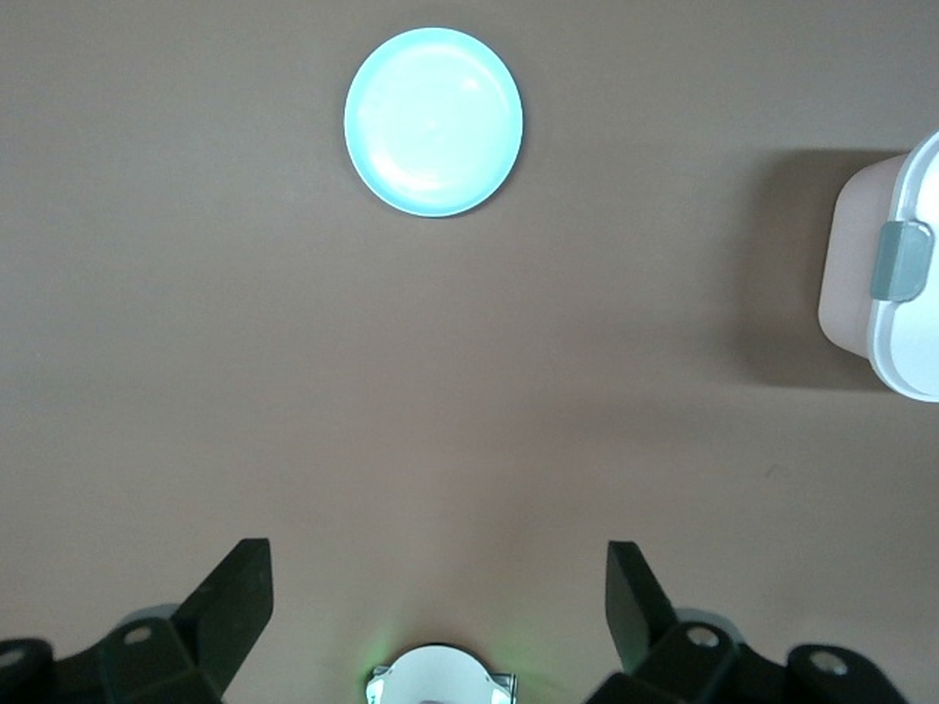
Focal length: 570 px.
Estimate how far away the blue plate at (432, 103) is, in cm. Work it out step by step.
Real span ~ 18.6 cm
Edges: (368, 57), (498, 187)
Span in the image = sqrt((498 - 368)**2 + (187 - 57)**2) = 184 px
Distance from the camera = focal length * real span / span in the image = 570 * 18.6 / 184 = 57.6 cm
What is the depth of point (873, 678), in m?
0.093
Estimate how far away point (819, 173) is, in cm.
59.9
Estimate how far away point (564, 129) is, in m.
0.600
